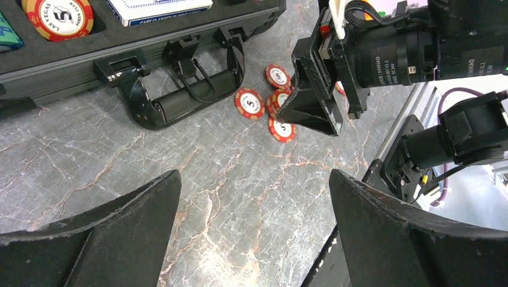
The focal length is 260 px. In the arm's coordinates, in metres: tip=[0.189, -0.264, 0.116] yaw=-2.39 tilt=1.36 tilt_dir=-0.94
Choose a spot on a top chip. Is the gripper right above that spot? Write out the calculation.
Top chip: pixel (60, 18)
Spot straight below the gripper: (196, 209)
Gap right in the image: about -0.127 m
Gap up in the image: about 0.110 m
Image right, in the arm's axes = (cos(yaw), sin(yaw)) = (cos(-2.39), sin(-2.39)) = (-0.731, -0.683)
Image up, in the arm's axes = (-sin(yaw), cos(yaw)) = (0.683, -0.731)
Move = gap right * image right + gap up * image up = -0.127 * (-0.731, -0.683) + 0.110 * (0.683, -0.731) = (0.168, 0.006) m
New position = tip + move = (0.189, -0.264) + (0.168, 0.006) = (0.357, -0.258) m
Length of the move = sqrt(0.168^2 + 0.006^2) = 0.168 m
Lined up (within 0.02 m)? 0.168 >= 0.02, so no
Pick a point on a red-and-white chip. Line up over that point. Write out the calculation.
Red-and-white chip: pixel (249, 103)
Spot straight below the gripper: (196, 209)
Gap right in the image: about 0.048 m
Gap up in the image: about 0.128 m
Image right, in the arm's axes = (cos(yaw), sin(yaw)) = (cos(-2.39), sin(-2.39)) = (-0.731, -0.683)
Image up, in the arm's axes = (-sin(yaw), cos(yaw)) = (0.683, -0.731)
Move = gap right * image right + gap up * image up = 0.048 * (-0.731, -0.683) + 0.128 * (0.683, -0.731) = (0.052, -0.126) m
New position = tip + move = (0.189, -0.264) + (0.052, -0.126) = (0.241, -0.390) m
Length of the move = sqrt(0.052^2 + (-0.126)^2) = 0.136 m
Lined up to begin with (within 0.02 m)? 0.136 >= 0.02, so no
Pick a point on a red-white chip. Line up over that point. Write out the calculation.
Red-white chip: pixel (283, 131)
Spot straight below the gripper: (196, 209)
Gap right in the image: about 0.096 m
Gap up in the image: about 0.104 m
Image right, in the arm's axes = (cos(yaw), sin(yaw)) = (cos(-2.39), sin(-2.39)) = (-0.731, -0.683)
Image up, in the arm's axes = (-sin(yaw), cos(yaw)) = (0.683, -0.731)
Move = gap right * image right + gap up * image up = 0.096 * (-0.731, -0.683) + 0.104 * (0.683, -0.731) = (0.001, -0.142) m
New position = tip + move = (0.189, -0.264) + (0.001, -0.142) = (0.190, -0.406) m
Length of the move = sqrt(0.001^2 + (-0.142)^2) = 0.142 m
Lined up to begin with (within 0.02 m)? 0.142 >= 0.02, so no
